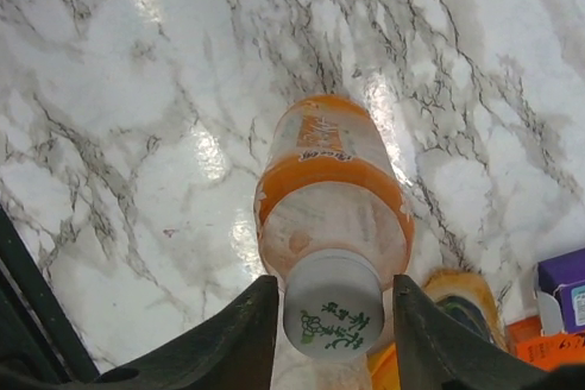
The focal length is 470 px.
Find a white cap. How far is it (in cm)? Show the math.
Location: (333, 291)
Endpoints: (334, 249), (334, 359)
Span in the image = 359 - 249 = 110 px
Real span ≈ 3.3 cm
Distance from the camera = focal length * real span / span in the image = 470 * 3.3 / 110 = 14.1 cm
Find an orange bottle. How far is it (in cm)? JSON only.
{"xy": [333, 216], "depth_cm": 15.6}
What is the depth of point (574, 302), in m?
0.359
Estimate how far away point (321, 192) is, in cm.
16.5
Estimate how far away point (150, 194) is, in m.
0.342
